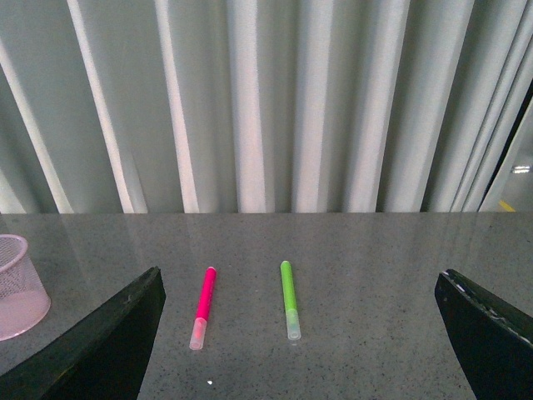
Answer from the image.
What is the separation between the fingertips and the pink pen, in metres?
0.367

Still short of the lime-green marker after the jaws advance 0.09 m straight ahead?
Yes

